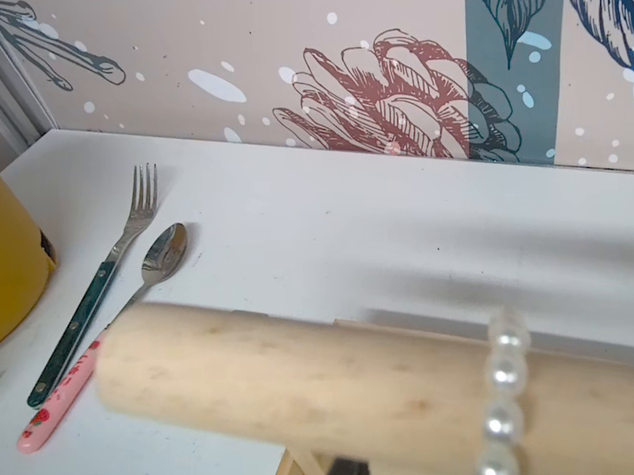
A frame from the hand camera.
1. Could you estimate how far the spot at (x=621, y=308) is from the camera?
1. 460 mm 2. 326 mm
2.
2. Estimate the depth separation of the spot at (x=343, y=203) relative to the spot at (x=627, y=257).
1. 262 mm 2. 119 mm
2.
3. Tell me the distance from the viewpoint to the spot at (x=80, y=303).
1. 271 mm 2. 752 mm 3. 1254 mm 4. 451 mm
4.
4. I need to know: is the spot at (x=270, y=21) nearer the camera than the spot at (x=12, y=40) is?
1. Yes 2. No
1.
